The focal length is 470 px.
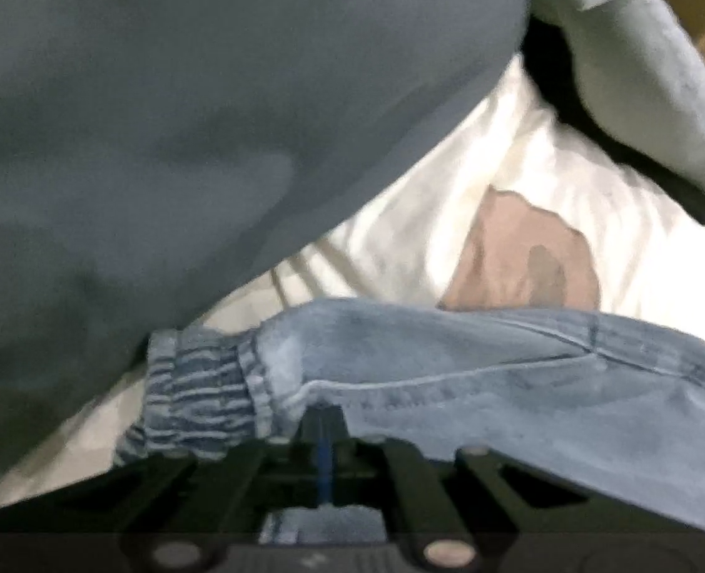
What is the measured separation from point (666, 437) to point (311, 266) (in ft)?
0.590

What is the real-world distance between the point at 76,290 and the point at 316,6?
10.9 centimetres

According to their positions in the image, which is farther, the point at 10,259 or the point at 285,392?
the point at 285,392

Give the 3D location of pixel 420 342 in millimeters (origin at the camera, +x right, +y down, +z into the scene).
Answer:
(24, 20, 164)

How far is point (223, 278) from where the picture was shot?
167 mm

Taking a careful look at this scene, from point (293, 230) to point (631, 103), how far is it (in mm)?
210

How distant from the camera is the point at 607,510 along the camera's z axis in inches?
2.60

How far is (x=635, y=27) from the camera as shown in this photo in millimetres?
186

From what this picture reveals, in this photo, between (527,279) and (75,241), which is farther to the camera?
(527,279)

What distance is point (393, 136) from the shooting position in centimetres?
18.4

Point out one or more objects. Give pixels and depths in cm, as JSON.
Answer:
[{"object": "elastic gathered cuff", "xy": [192, 386], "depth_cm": 13.7}, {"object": "white printed bedsheet", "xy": [537, 193], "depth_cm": 21.9}, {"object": "dark grey blanket", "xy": [99, 86], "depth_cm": 9.2}]

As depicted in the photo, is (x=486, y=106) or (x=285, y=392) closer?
(x=285, y=392)

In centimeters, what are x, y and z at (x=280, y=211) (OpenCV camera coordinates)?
(-2.6, -2.7, 16.8)

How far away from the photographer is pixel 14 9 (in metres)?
0.065

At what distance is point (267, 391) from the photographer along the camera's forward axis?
136 millimetres

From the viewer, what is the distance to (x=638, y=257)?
208 millimetres

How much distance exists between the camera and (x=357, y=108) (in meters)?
0.160
